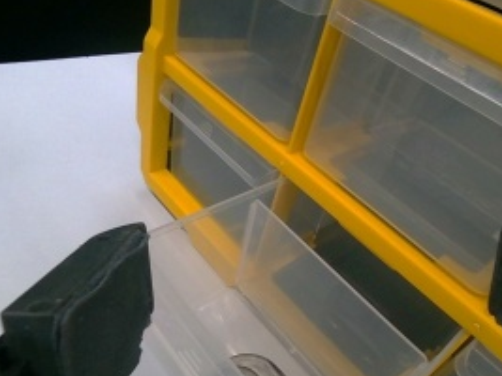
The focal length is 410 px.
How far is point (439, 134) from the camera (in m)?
0.160
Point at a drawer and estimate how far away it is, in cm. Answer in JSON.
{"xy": [455, 145], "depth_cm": 15.7}
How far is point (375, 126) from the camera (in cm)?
18.1
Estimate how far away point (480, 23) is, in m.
0.134
